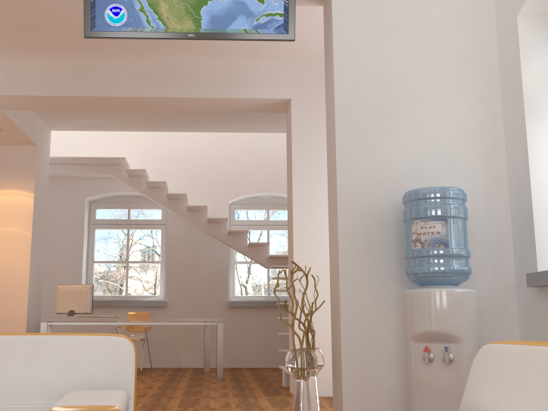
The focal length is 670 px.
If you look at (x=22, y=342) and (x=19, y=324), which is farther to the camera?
(x=19, y=324)

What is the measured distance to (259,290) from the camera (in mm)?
12663

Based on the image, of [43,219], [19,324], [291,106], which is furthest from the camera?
[43,219]

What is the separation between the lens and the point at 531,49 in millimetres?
4298

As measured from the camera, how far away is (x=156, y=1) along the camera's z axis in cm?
434

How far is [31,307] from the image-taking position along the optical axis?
854cm

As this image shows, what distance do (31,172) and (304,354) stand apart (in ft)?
19.0

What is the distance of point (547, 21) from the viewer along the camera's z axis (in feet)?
14.2

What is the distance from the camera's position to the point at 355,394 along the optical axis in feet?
13.6

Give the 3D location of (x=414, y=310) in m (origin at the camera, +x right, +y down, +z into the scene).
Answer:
(0.80, 0.60, 3.91)

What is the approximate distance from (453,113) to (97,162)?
6516 mm

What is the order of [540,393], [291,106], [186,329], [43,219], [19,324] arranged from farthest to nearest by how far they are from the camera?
[186,329], [43,219], [19,324], [291,106], [540,393]

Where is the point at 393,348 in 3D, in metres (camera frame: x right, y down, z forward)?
(0.74, 0.88, 4.21)

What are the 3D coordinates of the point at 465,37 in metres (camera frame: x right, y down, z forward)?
(1.29, -1.14, 4.61)

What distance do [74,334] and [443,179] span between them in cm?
256

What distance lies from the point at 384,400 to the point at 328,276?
2614mm

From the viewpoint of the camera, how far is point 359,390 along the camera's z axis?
415 centimetres

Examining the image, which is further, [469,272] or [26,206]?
[26,206]

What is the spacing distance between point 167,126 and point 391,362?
5.98m

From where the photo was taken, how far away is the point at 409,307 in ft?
13.0

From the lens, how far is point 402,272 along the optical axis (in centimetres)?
430

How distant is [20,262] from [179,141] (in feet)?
11.3

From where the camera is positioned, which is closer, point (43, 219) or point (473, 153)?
point (473, 153)
